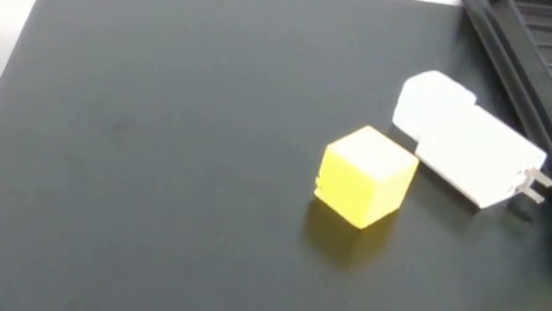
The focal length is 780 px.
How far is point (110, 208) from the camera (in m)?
0.42
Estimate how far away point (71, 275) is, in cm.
37.8
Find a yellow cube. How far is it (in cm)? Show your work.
Position in the image: (363, 176)
Edge pixels: (325, 151), (401, 202)
Size in the image = √((401 - 325)² + (202 - 151)²) = 92 px
Actual size ≈ 5.3 cm
Distance = focal length · actual size / size in the image = 780 · 5.3 / 92 = 44.9 cm
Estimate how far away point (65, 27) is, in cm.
56.7
